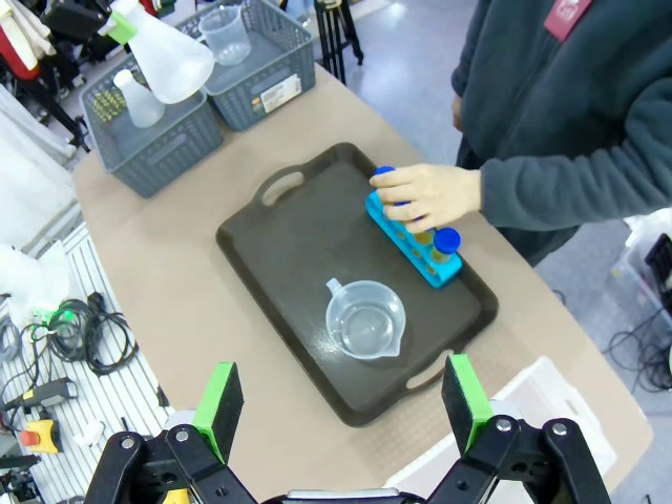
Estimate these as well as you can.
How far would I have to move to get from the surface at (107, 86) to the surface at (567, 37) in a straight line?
about 0.876 metres
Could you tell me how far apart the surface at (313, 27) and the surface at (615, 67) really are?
about 2.133 metres
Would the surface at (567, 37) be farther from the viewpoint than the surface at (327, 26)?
nope
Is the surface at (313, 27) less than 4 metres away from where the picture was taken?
yep
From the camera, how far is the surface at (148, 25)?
about 0.307 metres
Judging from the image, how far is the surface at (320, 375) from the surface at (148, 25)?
about 0.499 metres
